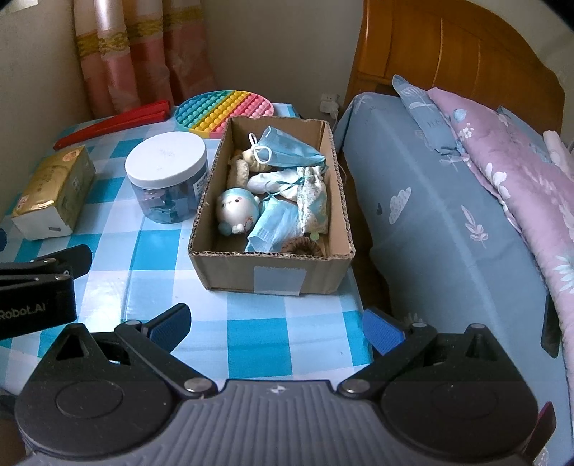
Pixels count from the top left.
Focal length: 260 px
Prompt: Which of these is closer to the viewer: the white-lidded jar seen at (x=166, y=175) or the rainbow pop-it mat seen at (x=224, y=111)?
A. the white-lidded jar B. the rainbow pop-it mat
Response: A.

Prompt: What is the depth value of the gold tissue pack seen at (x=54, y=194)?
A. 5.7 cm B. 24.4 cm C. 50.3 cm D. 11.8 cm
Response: B.

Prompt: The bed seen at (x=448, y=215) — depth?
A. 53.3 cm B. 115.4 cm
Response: A.

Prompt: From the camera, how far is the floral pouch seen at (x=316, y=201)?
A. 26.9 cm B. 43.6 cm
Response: A.

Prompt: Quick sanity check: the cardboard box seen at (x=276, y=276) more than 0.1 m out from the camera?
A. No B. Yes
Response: B.

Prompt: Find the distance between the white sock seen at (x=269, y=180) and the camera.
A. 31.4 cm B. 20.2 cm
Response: A.

